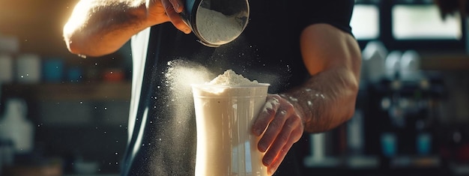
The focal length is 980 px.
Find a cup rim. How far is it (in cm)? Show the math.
Pixel: (231, 85)
Endpoints: (190, 85), (270, 85)
Apparent size = 270 − 190 = 80 px
True size ≈ 10.5 cm
Distance = focal length × true size / apparent size = 980 × 10.5 / 80 = 128.6 cm
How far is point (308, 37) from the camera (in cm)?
172.0
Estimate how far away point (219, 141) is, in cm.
129.5
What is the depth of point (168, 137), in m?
1.44
